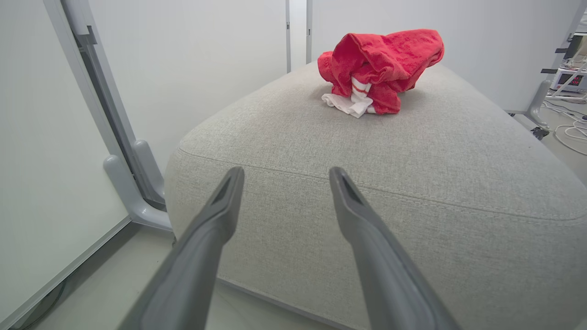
> Find the distance between the red fabric garment at pixel column 380, row 64 and the camera. I need it in centimeters.
approximately 28.1 cm
> Does the sofa seat at pixel column 435, row 138 or the point at column 96, row 290 sit farther from the camera?
the point at column 96, row 290
> how far is the point at column 411, row 81 from the red fabric garment at pixel column 380, row 64 in real life
I need it in centimeters.
approximately 5.9 cm
> Distance of the point at column 418, row 16 from the lens? I need it in centimeters.
approximately 102.7 cm
> distance from camera to the point at column 190, row 111? I need it in centimeters.
approximately 69.7 cm
